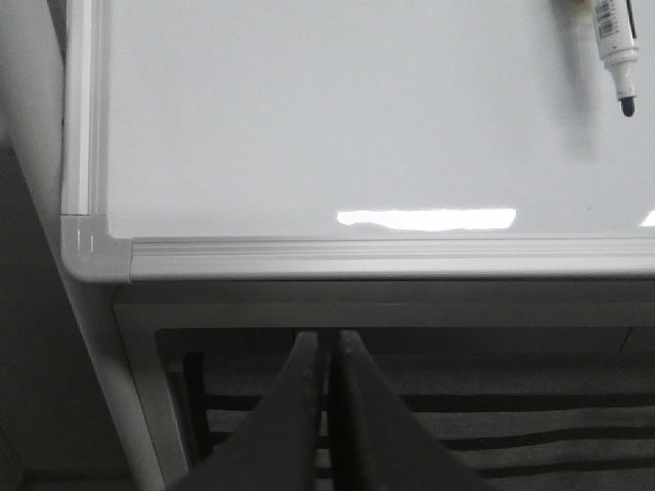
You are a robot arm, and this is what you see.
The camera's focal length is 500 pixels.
Operator: Depth estimate for the surface at x=243, y=377, please. In metres, please.
Robot: Approximately 0.339 m.
Operator: please estimate depth for the surface at x=190, y=17
In metres, please.
Robot: Approximately 0.236 m.
Operator: So which is further, the surface at x=531, y=420 or the marker? It may not be in the frame, in which case answer null.
Robot: The surface at x=531, y=420.
